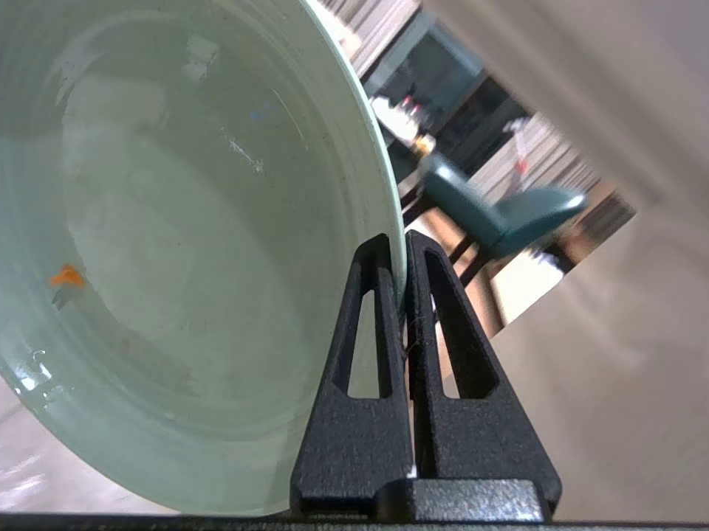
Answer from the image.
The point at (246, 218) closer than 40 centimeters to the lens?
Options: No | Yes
Yes
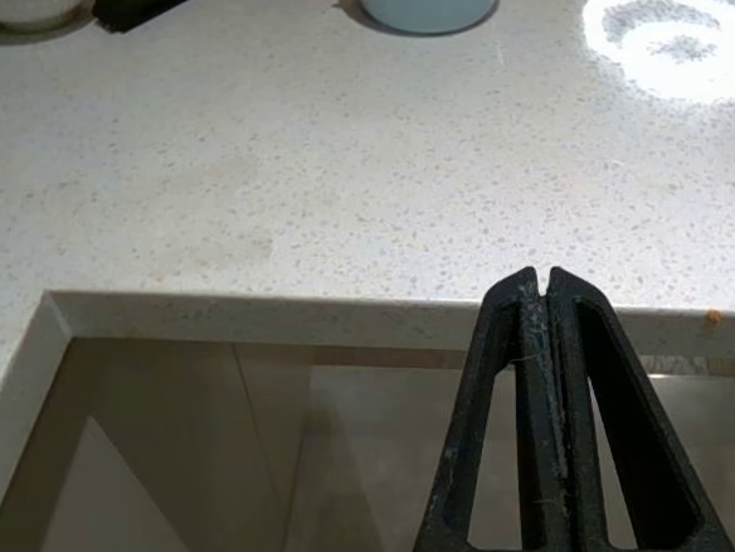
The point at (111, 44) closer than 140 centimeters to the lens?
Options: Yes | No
Yes
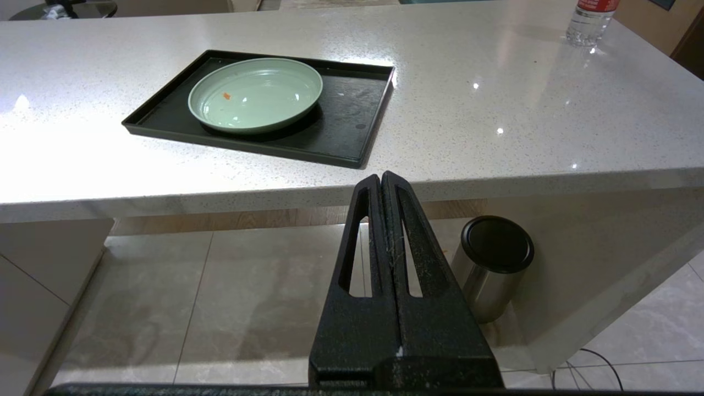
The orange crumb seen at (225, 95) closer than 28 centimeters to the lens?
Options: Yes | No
No
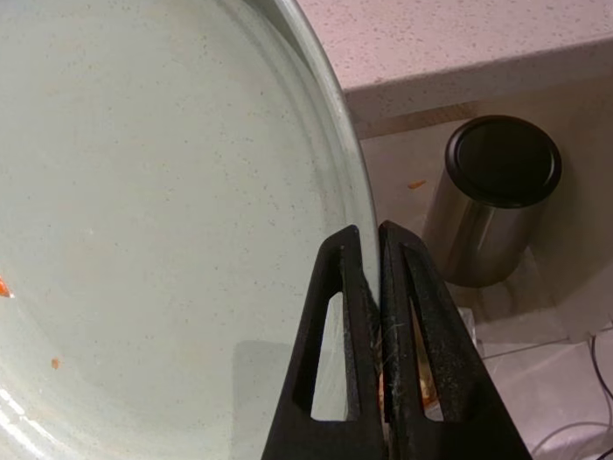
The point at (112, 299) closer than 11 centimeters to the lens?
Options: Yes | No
No
